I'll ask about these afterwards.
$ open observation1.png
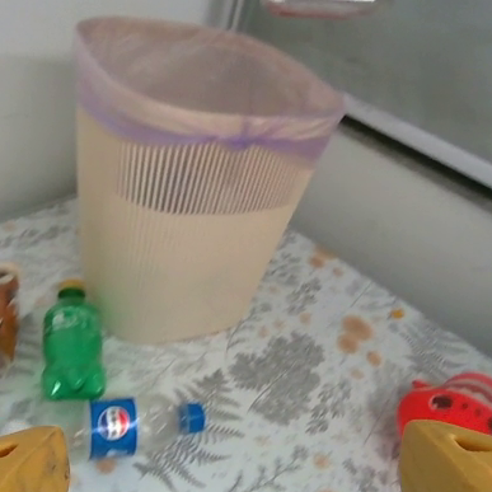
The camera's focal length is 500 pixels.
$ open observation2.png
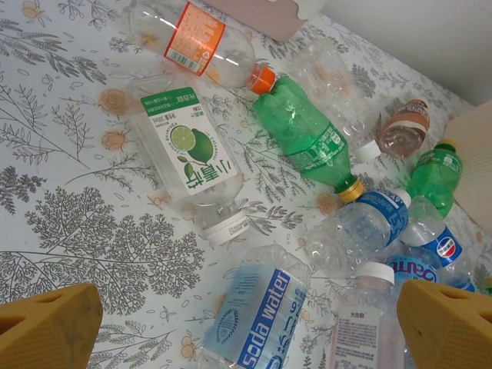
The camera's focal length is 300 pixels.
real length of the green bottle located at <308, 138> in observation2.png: 13.1cm
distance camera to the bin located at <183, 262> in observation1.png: 50.7cm
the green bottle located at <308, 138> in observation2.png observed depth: 32.3cm
